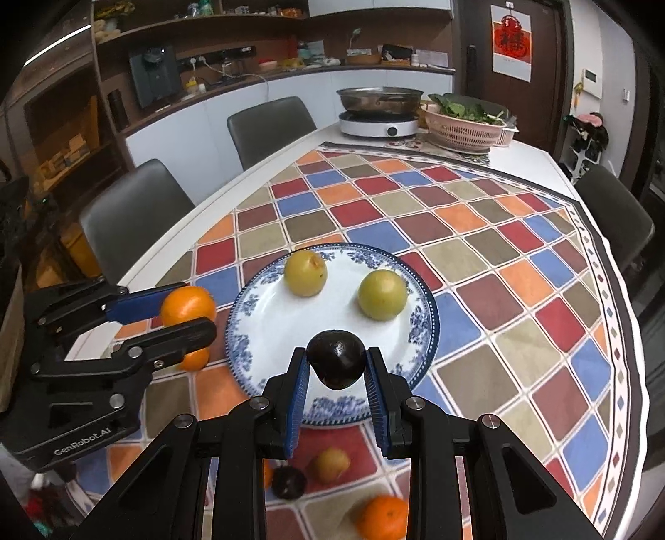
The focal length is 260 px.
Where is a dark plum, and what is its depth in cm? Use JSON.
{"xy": [338, 364], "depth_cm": 10.6}
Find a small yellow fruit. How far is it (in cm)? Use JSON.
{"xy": [330, 464], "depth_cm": 15.3}
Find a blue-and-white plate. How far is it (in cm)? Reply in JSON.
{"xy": [257, 315], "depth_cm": 27.0}
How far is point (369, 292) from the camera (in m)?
0.240
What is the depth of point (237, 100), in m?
0.913
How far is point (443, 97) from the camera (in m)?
0.580
